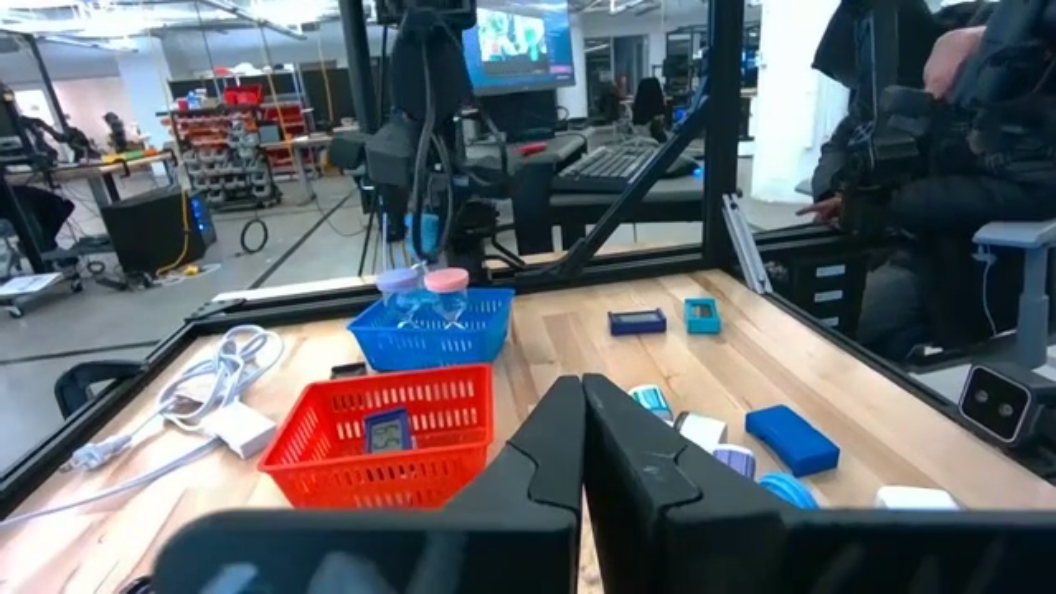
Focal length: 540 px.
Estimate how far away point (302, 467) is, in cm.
33.9
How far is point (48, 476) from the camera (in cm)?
44.1
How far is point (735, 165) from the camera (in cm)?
73.1
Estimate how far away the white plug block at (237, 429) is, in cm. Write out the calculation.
Physical span ~ 3.5 cm
Endpoints: (227, 443), (252, 410)
Span in the image = sqrt((252 - 227)**2 + (443 - 410)**2) = 41 px
Depth = focal length * physical span / span in the image = 540 * 3.5 / 41 = 46.1 cm
